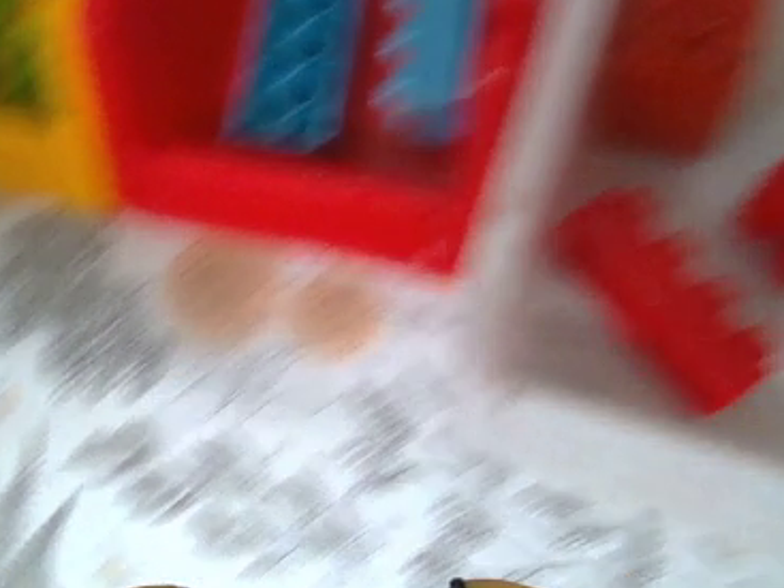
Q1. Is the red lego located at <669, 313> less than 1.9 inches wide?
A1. Yes.

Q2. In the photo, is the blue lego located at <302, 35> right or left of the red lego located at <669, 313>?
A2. Left.

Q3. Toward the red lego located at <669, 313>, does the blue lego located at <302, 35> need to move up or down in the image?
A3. Down.

